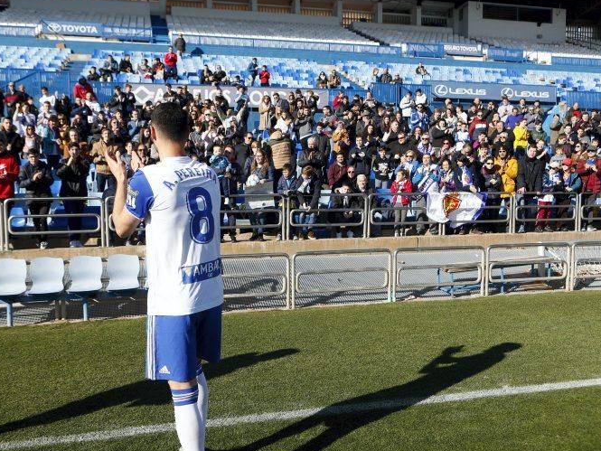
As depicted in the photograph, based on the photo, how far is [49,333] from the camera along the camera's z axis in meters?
6.73

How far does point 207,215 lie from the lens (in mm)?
3409

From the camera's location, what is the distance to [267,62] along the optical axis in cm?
2358

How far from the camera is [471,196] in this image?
1217 cm

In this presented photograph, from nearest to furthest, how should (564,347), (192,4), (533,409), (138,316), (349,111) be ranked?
(533,409) → (564,347) → (138,316) → (349,111) → (192,4)

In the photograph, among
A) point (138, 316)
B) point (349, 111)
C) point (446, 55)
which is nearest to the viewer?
point (138, 316)

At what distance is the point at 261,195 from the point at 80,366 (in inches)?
231

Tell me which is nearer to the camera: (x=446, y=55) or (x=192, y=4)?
(x=446, y=55)

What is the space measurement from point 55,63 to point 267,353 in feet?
64.2

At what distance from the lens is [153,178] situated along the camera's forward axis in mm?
3212

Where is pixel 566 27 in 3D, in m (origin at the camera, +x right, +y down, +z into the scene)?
(20.16, -15.04, 43.77)

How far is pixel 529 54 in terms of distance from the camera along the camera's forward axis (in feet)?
105

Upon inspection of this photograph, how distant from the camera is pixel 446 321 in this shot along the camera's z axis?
7.29 metres

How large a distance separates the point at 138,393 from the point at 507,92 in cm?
2157

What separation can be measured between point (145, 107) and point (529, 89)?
15857 millimetres

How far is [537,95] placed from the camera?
23471mm

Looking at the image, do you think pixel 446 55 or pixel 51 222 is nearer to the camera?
pixel 51 222

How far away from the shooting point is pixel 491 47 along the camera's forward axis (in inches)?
1352

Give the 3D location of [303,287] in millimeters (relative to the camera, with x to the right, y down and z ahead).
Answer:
(39, 949, 8671)

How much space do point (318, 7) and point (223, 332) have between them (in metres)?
37.6

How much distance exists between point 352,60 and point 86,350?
21.4 m

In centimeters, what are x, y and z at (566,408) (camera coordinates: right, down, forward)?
(213, 146, 464)
